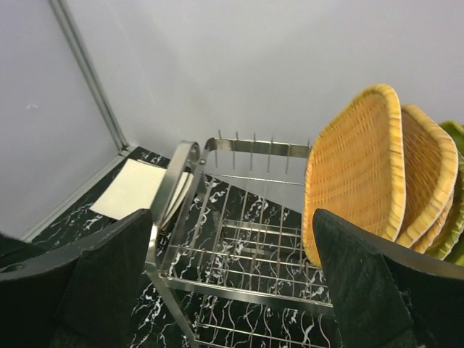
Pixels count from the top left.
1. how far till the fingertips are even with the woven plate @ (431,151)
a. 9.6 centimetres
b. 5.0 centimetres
a. 9.6 centimetres
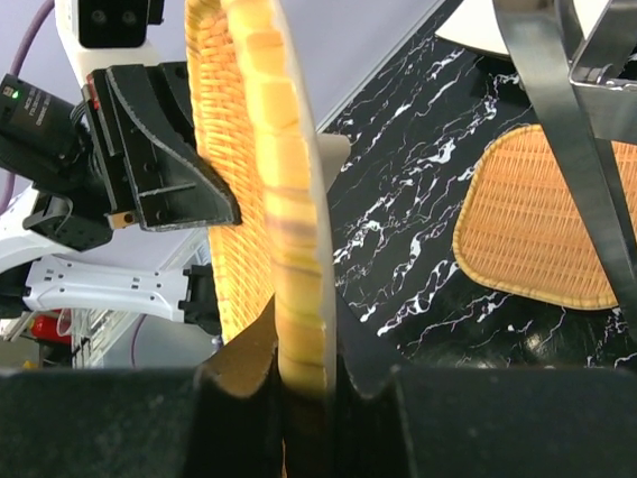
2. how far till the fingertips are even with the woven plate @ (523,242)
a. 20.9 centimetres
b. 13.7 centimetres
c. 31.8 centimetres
a. 20.9 centimetres
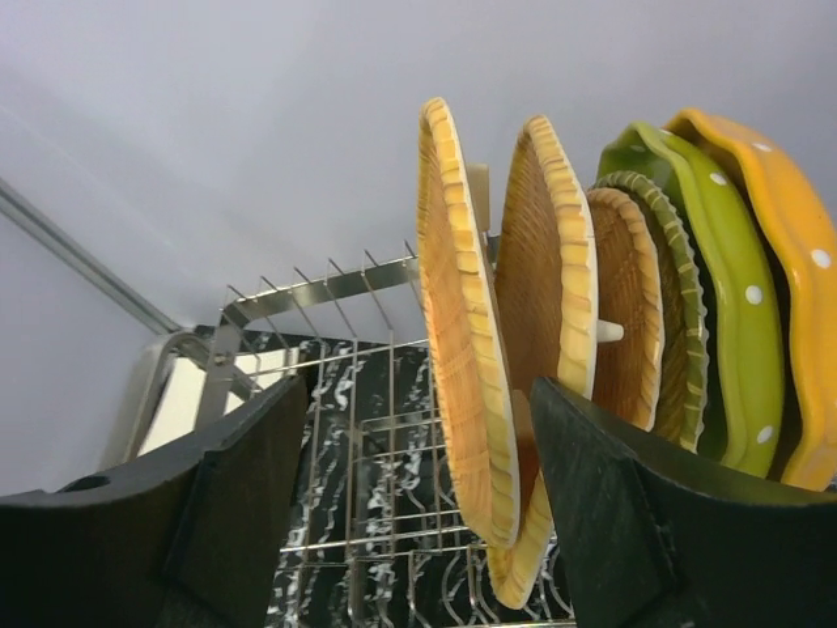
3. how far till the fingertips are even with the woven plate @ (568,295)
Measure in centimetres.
1.7 centimetres.
